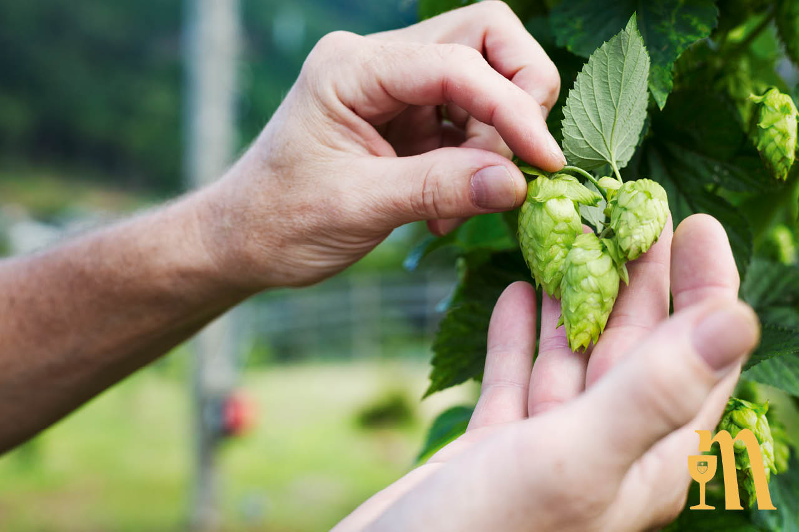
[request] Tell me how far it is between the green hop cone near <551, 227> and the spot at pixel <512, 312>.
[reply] 6.1 centimetres
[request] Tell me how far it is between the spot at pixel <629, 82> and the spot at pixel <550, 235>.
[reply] 7.8 centimetres
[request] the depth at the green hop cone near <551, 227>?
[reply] 46.5 centimetres
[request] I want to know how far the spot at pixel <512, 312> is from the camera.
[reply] 50.9 centimetres
